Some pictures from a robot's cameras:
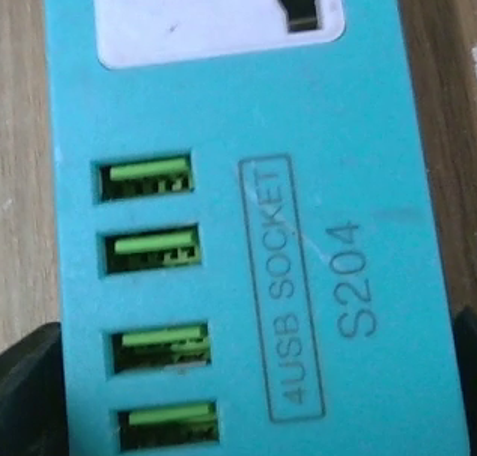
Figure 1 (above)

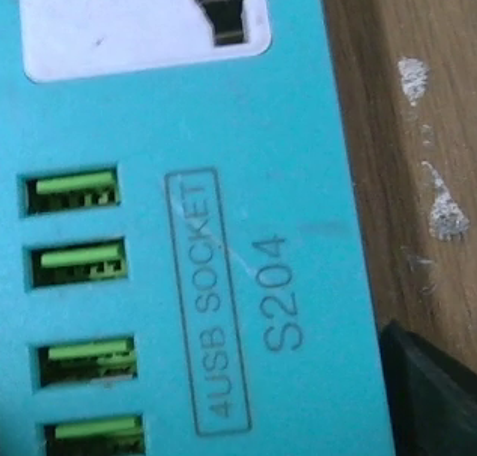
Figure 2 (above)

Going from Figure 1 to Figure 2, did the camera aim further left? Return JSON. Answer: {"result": "no"}
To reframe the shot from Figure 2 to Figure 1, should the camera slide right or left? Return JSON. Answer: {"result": "left"}
